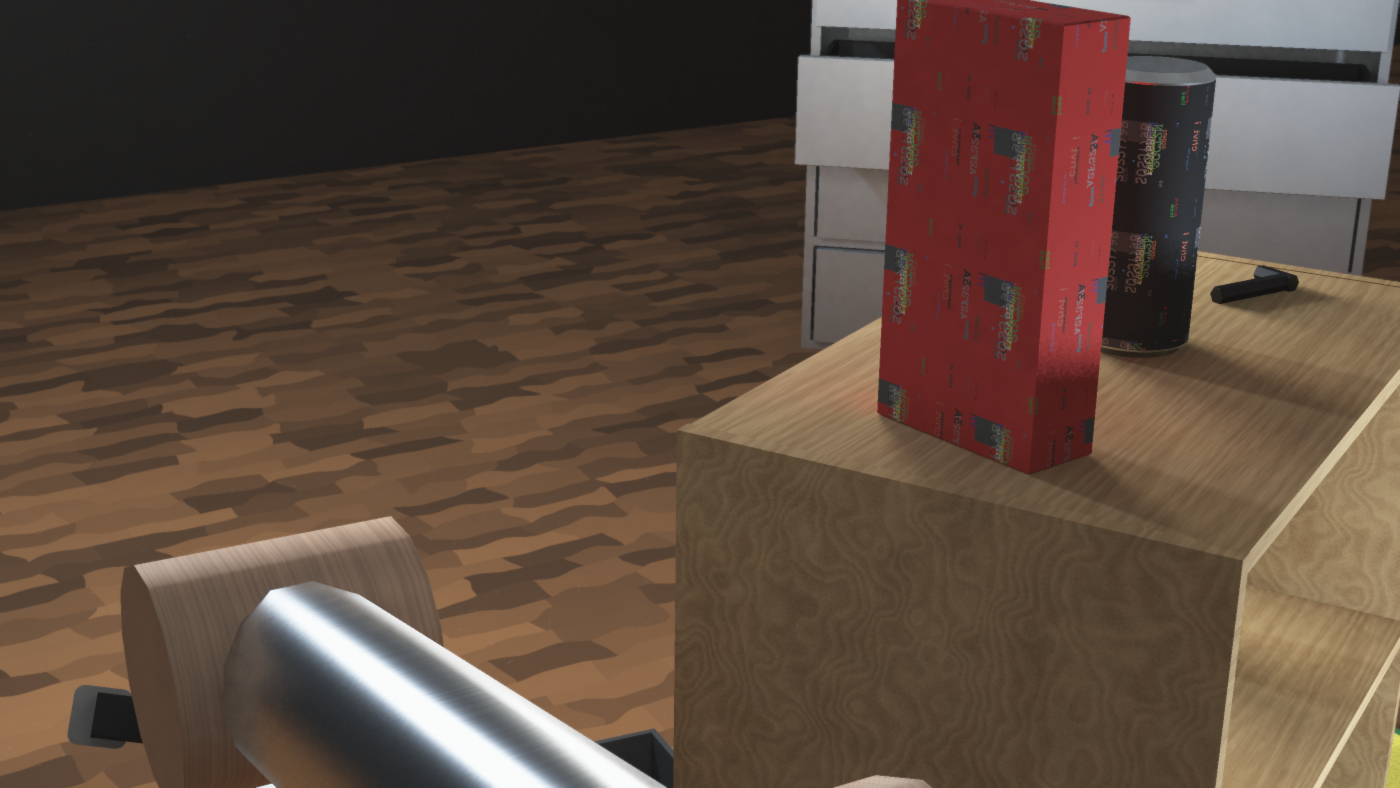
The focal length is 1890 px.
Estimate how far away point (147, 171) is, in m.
3.55
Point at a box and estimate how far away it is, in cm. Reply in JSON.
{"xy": [1000, 223], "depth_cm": 73.1}
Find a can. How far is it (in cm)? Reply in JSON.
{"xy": [1157, 205], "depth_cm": 85.8}
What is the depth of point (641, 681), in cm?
178.6
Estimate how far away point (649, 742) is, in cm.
156.4
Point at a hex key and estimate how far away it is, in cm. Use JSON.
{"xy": [1255, 286], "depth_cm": 98.0}
